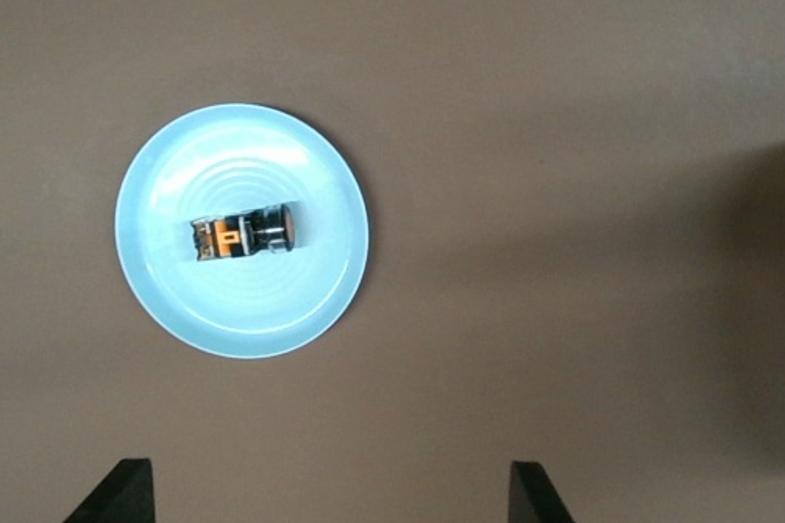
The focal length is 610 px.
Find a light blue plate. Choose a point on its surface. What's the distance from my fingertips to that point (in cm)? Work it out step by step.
Where the fingertips would meet: at (332, 494), depth ≈ 16.4 cm
Light blue plate: at (237, 156), depth ≈ 43.7 cm
Ahead = object depth - fingertip depth = 43.7 - 16.4 = 27.3 cm
Right of the fingertips ≈ -8.5 cm
Down from the fingertips ≈ -14.1 cm
Straight-line distance = √(ahead² + right² + down²) = √(27.3² + (-8.5)² + (-14.1)²) = 31.9 cm
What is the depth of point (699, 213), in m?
0.433
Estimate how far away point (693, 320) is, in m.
0.449
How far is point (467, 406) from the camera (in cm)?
47.3
